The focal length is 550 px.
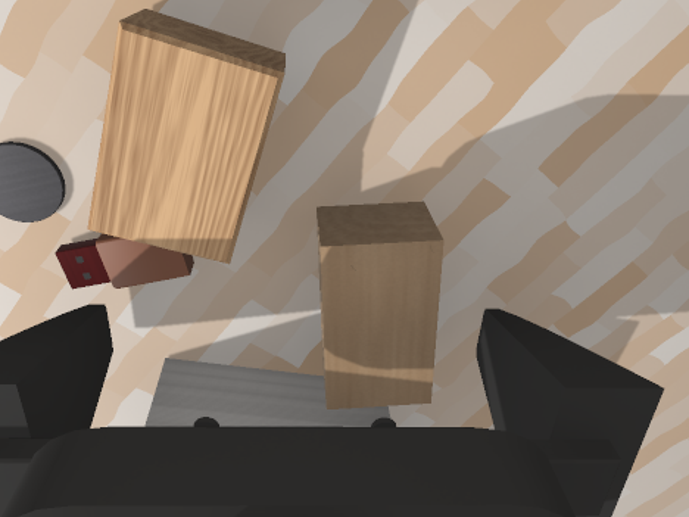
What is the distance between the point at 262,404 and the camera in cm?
16.5

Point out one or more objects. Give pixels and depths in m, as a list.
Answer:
- coin [19, 181]: 0.138 m
- block [379, 302]: 0.141 m
- plug [119, 262]: 0.146 m

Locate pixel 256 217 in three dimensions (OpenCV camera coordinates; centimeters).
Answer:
(-2.4, -1.1, 15.1)

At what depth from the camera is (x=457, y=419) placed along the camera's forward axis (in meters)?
0.197

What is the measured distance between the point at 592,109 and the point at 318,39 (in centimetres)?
7.3

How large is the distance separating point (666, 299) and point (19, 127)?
19.1 centimetres

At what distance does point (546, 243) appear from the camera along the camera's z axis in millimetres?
163

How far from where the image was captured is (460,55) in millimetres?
134

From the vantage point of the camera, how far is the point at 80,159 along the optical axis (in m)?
0.138

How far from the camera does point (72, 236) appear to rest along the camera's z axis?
149 millimetres

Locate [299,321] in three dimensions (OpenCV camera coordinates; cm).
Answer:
(-1.4, 1.9, 17.0)

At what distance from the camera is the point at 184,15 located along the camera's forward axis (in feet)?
0.405

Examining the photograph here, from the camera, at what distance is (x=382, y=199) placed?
15.2 centimetres
